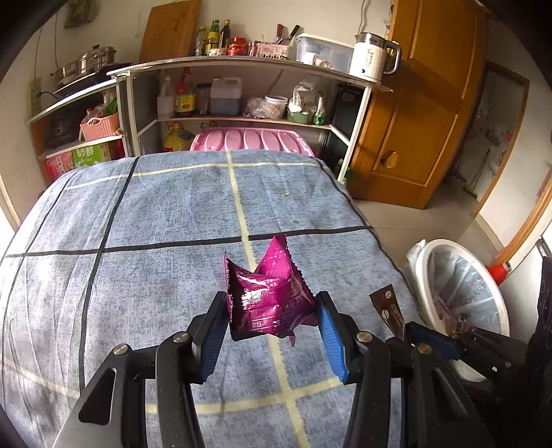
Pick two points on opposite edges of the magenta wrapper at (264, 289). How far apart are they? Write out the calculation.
True span ≈ 4.3 cm
Edge pixels: (227, 293), (307, 286)
Span in the image = √((307 - 227)² + (293 - 286)²) = 80 px
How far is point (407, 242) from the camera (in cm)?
107.8
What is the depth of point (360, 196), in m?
1.26
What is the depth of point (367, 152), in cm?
104.2
